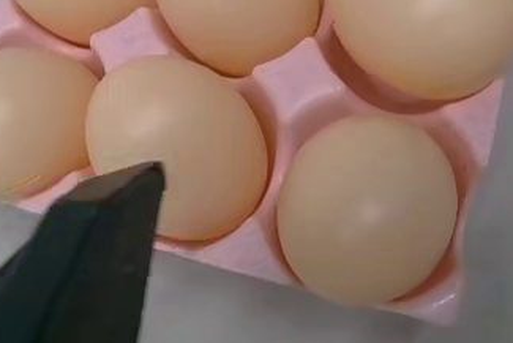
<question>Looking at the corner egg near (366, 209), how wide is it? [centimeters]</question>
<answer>3.6 cm.</answer>
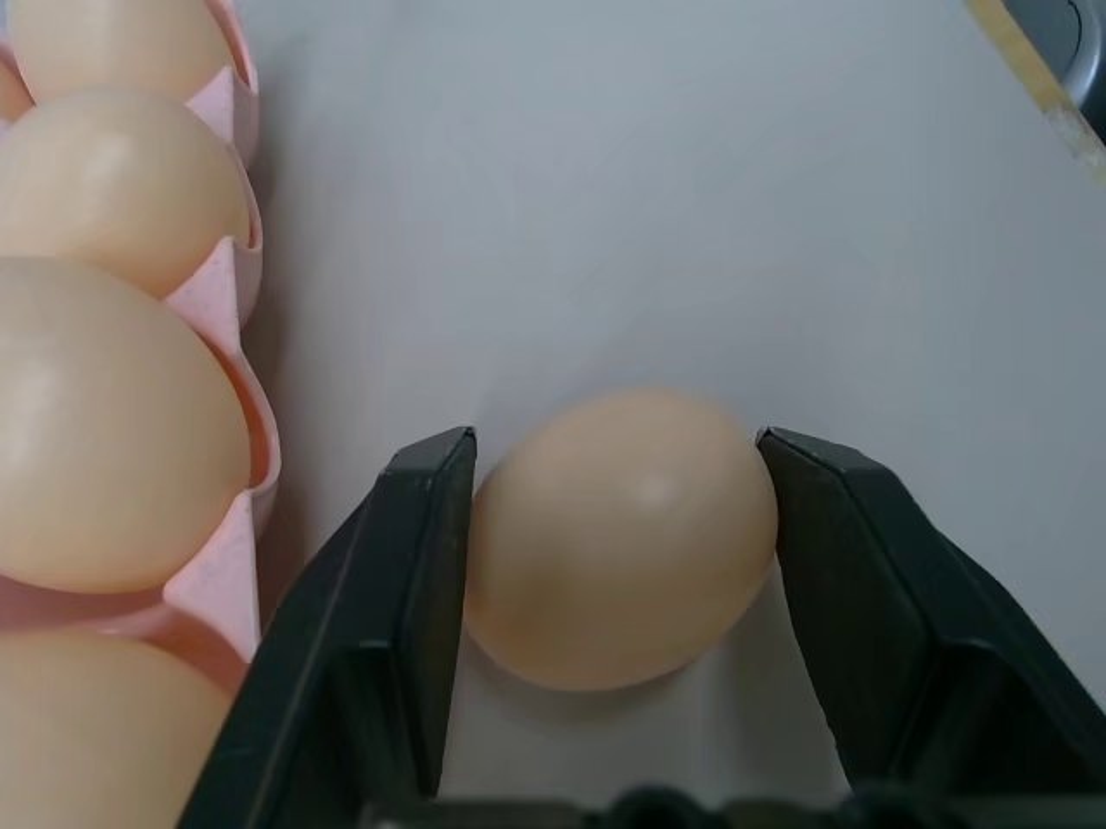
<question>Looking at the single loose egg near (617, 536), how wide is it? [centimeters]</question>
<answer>4.0 cm.</answer>
